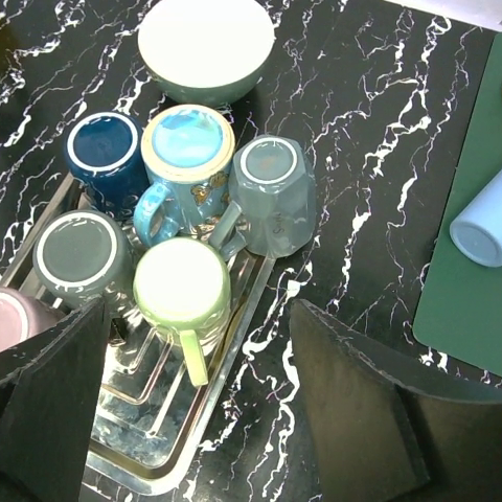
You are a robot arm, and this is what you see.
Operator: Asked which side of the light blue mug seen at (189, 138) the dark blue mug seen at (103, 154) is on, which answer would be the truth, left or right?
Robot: Left.
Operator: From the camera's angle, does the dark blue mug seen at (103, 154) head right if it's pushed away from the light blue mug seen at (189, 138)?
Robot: No.
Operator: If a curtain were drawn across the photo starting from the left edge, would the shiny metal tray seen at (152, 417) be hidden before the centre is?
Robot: Yes.
